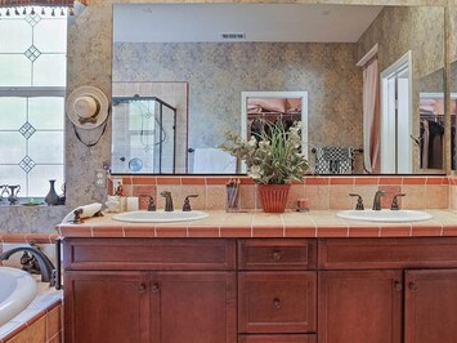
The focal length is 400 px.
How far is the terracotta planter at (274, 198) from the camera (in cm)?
222.3
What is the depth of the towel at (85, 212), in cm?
200.8
